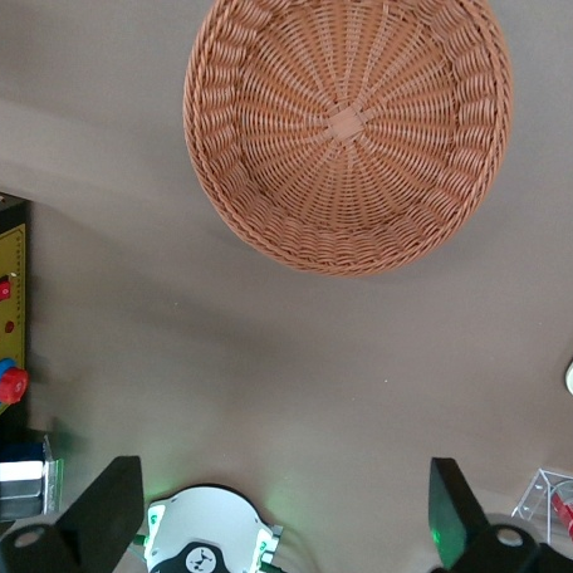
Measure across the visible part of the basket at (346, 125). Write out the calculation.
True size ≈ 29.1 cm
Opposite edges: (186, 138), (507, 138)
Size in pixels = 507 − 186 = 321 px
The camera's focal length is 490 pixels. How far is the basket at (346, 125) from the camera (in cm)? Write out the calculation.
Depth = focal length × true size / size in pixels = 490 × 29.1 / 321 = 44.4 cm
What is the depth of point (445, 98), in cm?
46.4
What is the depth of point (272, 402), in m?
0.639
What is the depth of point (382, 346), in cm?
59.8
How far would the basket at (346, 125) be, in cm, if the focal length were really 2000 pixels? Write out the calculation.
Depth = focal length × true size / size in pixels = 2000 × 29.1 / 321 = 181.3 cm
